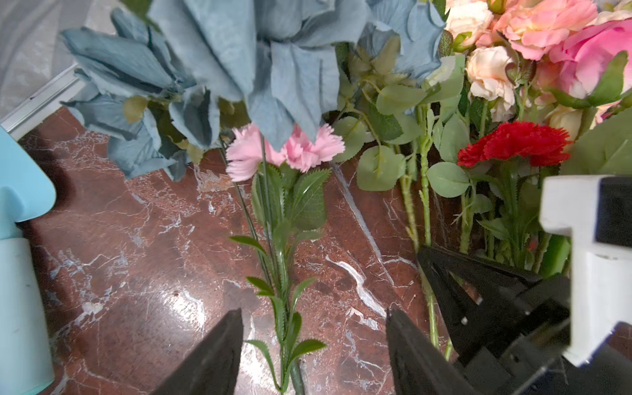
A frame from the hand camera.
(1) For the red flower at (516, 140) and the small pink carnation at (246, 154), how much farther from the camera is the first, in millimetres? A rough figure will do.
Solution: 47
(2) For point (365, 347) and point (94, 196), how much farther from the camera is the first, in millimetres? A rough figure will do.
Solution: 32
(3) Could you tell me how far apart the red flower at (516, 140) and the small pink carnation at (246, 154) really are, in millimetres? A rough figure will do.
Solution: 209
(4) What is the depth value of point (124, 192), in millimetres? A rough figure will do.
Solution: 191
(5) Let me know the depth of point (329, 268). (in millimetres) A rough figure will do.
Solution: 219
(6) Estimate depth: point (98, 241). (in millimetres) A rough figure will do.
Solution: 184
